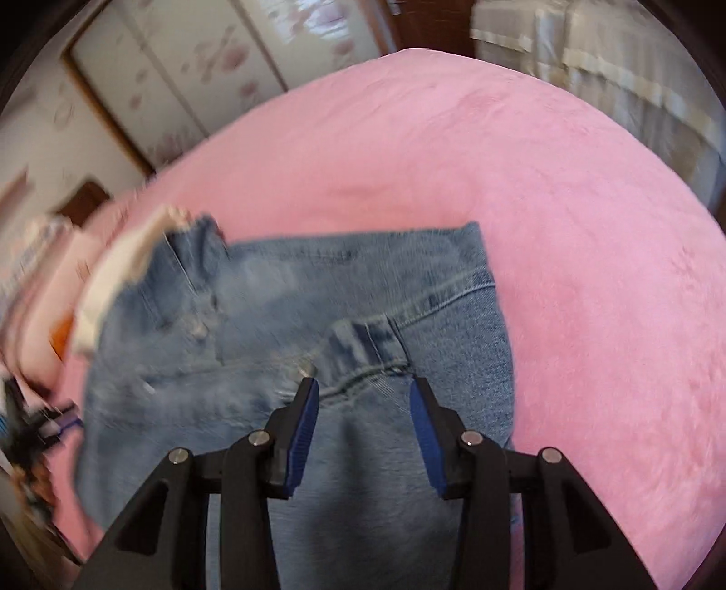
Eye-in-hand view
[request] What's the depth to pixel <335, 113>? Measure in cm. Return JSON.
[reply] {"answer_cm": 47.3}
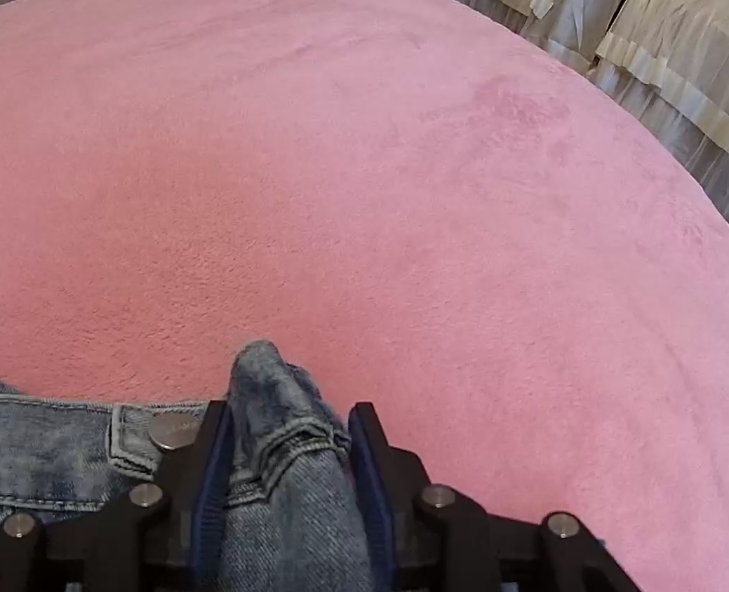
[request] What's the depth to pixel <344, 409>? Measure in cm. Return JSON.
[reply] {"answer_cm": 12.8}
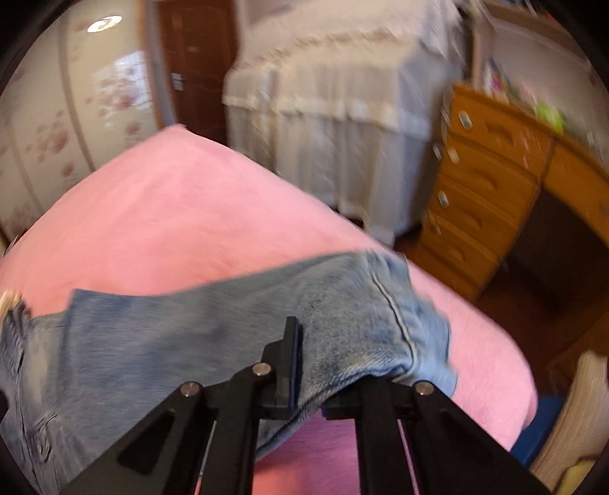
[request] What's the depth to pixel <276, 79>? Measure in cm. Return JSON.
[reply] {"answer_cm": 87.0}
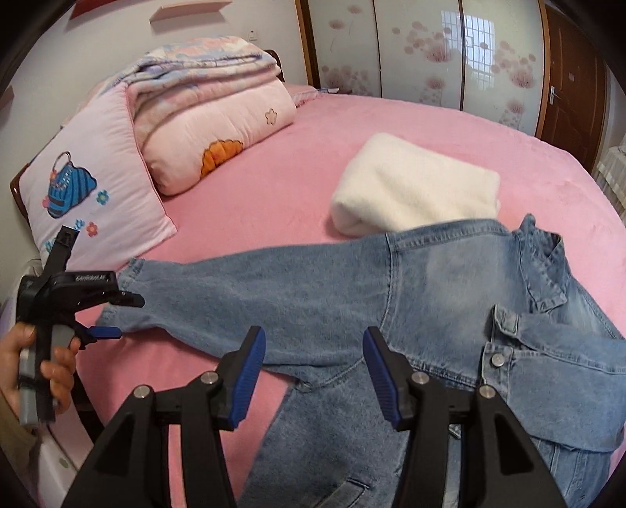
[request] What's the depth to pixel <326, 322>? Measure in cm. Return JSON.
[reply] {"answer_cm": 25.0}
